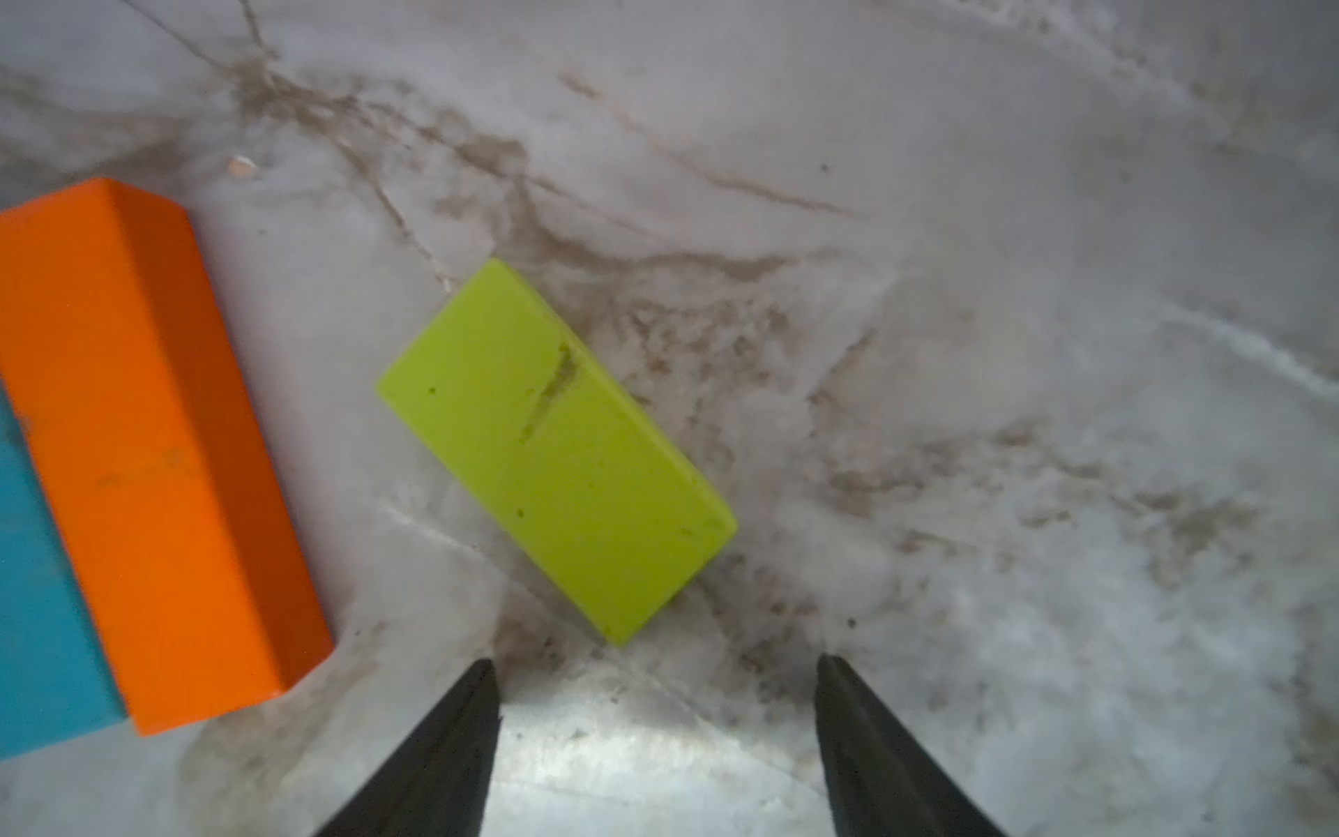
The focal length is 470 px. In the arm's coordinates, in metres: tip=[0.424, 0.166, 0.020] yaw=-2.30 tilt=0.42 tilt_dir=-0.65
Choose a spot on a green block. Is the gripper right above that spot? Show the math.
Green block: at (504, 393)
Spot straight below the gripper: (663, 676)
Gap right in the image ≈ -0.027 m
Gap up in the image ≈ 0.055 m
Image right, in the arm's axes = (cos(yaw), sin(yaw)) = (cos(-2.30), sin(-2.30)) = (-0.666, -0.746)
Image up, in the arm's axes = (-sin(yaw), cos(yaw)) = (0.746, -0.666)
Move = gap right × image right + gap up × image up = -0.027 × (-0.666, -0.746) + 0.055 × (0.746, -0.666) = (0.059, -0.016) m
Target = tip + move = (0.424, 0.166) + (0.059, -0.016) = (0.483, 0.150) m
Distance to move = √(0.059² + (-0.016)²) = 0.061 m
Lined up (within 0.02 m)? 0.061 ≥ 0.02, so no
